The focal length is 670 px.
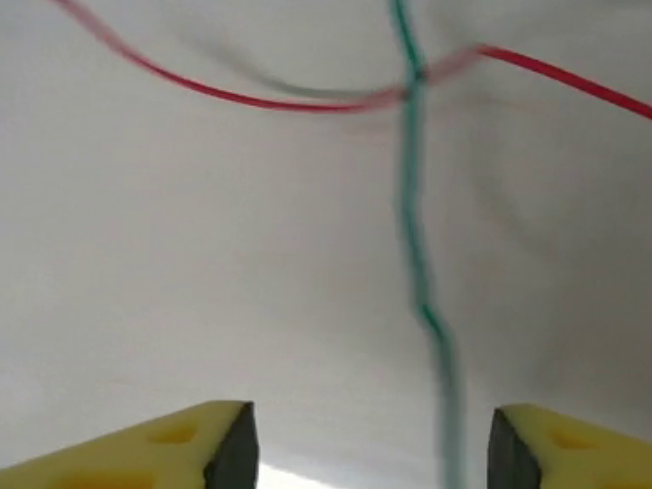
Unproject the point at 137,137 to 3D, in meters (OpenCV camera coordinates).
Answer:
(-0.050, -0.029, 0.178)

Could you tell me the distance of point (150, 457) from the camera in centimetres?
7.6

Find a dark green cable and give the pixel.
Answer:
(412, 213)

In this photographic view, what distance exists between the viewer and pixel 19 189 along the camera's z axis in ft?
0.636

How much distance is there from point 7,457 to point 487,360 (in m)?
0.139

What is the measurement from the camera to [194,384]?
0.172 m

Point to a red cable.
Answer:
(164, 70)

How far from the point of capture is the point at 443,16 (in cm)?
14.6

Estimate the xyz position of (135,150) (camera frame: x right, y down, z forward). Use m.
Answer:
(-0.050, -0.025, 0.178)

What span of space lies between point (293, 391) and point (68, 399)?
2.66 inches

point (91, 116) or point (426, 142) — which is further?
point (91, 116)

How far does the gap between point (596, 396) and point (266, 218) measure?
8.4cm

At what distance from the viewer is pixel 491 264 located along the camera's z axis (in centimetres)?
14.3

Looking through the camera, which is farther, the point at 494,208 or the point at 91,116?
the point at 91,116

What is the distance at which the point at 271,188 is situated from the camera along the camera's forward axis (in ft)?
0.535

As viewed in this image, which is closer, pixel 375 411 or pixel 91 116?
pixel 375 411

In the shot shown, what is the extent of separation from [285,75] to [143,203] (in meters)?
0.051

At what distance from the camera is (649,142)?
130 millimetres

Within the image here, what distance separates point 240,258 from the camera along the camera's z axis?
6.56 inches
